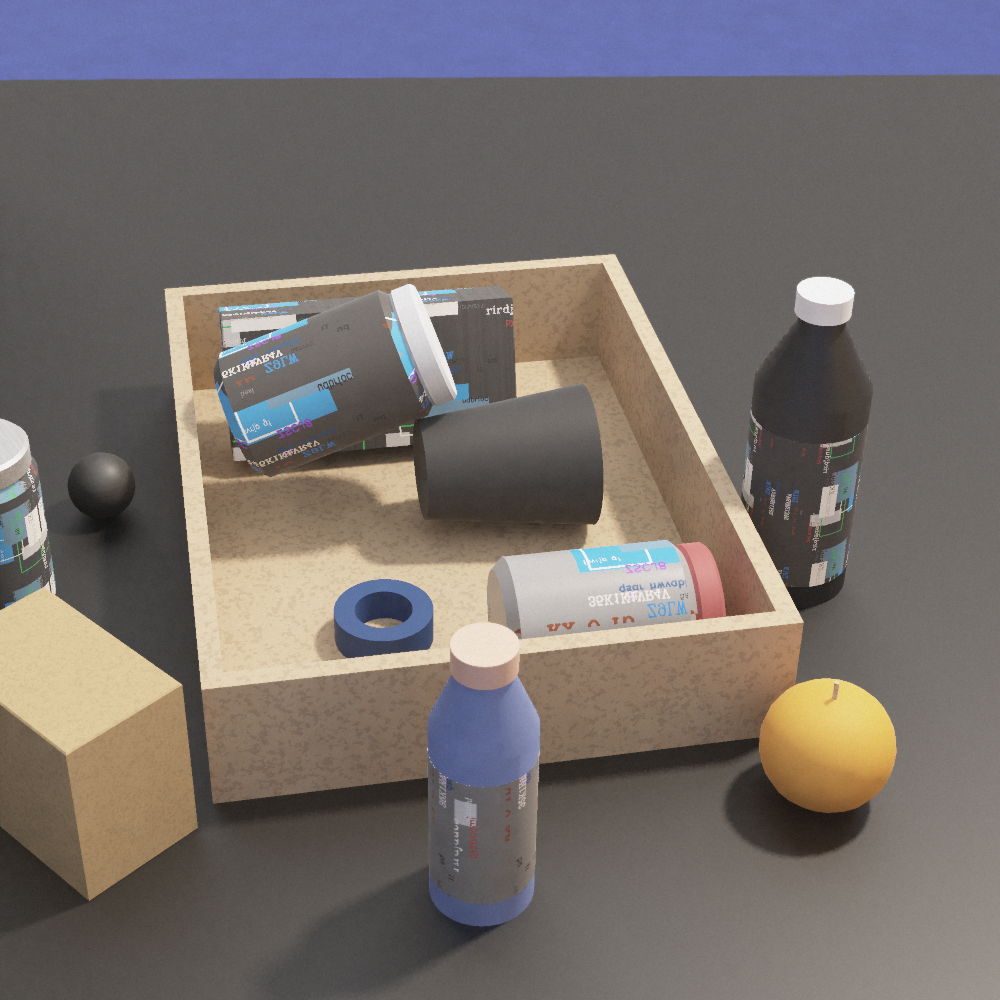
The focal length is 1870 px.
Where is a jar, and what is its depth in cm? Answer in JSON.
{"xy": [333, 380], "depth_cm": 104.9}
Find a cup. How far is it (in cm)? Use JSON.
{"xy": [513, 461], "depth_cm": 106.9}
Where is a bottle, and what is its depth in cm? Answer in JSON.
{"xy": [483, 781], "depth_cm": 81.6}
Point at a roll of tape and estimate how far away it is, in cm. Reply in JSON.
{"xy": [379, 606], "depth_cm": 104.5}
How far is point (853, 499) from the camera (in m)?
1.042
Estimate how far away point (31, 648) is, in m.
0.883
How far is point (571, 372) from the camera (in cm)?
127.1
